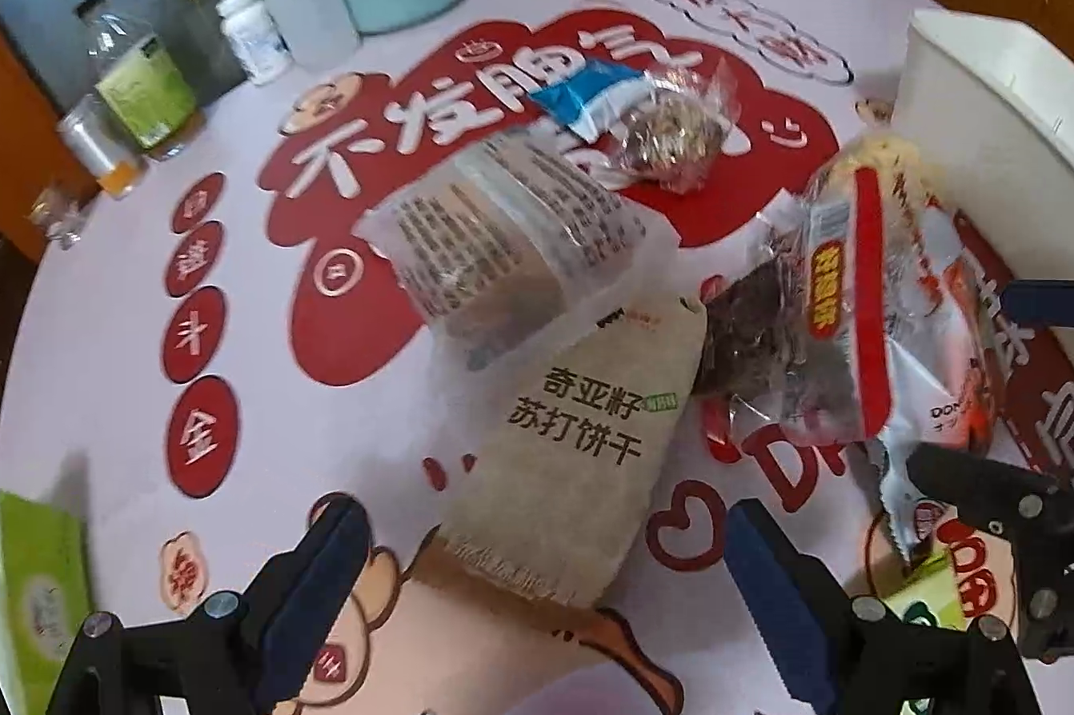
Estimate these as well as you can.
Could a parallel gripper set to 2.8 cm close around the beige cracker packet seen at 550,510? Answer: No.
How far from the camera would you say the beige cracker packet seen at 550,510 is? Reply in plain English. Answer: The z-distance from the camera to the beige cracker packet seen at 550,510 is 0.150 m.
